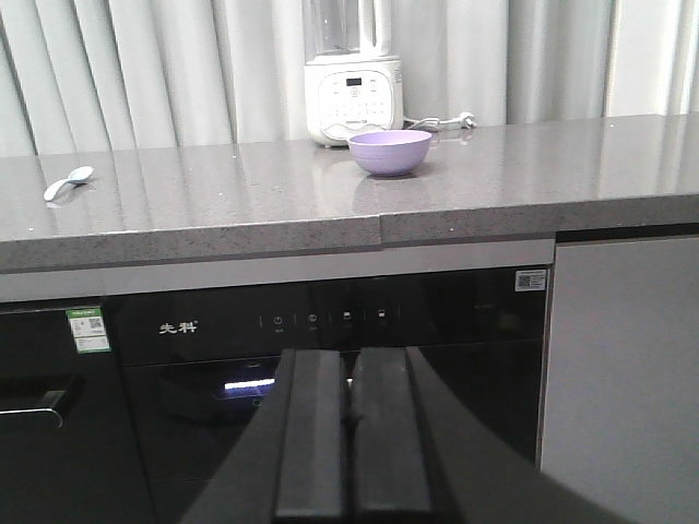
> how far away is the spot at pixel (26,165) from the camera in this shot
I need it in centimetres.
117.2 centimetres
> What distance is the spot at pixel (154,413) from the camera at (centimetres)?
79.0 centimetres
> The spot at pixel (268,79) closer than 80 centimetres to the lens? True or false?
false
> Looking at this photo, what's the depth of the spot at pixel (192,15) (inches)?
46.8 inches
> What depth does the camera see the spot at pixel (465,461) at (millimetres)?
77 millimetres
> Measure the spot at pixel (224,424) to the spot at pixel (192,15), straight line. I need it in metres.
0.872 metres
